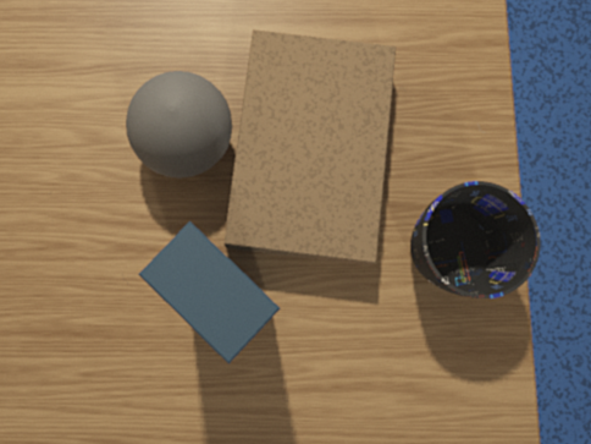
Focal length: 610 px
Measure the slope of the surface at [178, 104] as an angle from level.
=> About 8 degrees.
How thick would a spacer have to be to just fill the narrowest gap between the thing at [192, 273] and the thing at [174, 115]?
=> About 5 centimetres.
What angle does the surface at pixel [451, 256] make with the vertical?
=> About 90 degrees.
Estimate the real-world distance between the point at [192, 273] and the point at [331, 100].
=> About 19 centimetres.
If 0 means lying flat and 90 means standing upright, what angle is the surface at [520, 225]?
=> About 86 degrees.
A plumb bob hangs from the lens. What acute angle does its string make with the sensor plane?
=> About 82 degrees.
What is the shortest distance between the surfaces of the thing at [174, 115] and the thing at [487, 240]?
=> About 13 centimetres.
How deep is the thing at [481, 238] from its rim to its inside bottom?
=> About 5 centimetres.
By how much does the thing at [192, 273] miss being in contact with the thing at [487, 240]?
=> About 9 centimetres.
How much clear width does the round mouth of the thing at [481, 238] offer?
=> About 6 centimetres.
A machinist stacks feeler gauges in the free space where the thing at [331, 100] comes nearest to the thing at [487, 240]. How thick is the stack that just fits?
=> About 2 centimetres.
